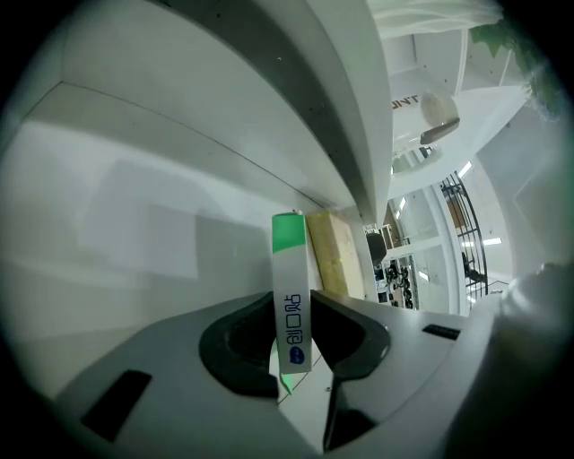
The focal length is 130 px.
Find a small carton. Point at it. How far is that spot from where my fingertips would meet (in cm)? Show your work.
Where the fingertips would meet: at (297, 289), depth ≈ 11.0 cm
Small carton: at (291, 279), depth ≈ 8.2 cm
Forward = object depth - fingertip depth = 8.2 - 11.0 = -2.8 cm
Right of the fingertips ≈ -0.6 cm
Down from the fingertips ≈ -2.1 cm
Straight-line distance = √(forward² + right² + down²) = √((-2.8)² + (-0.6)² + (-2.1)²) = 3.6 cm
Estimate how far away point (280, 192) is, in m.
0.190
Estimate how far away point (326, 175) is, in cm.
19.0
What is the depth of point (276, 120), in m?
0.098
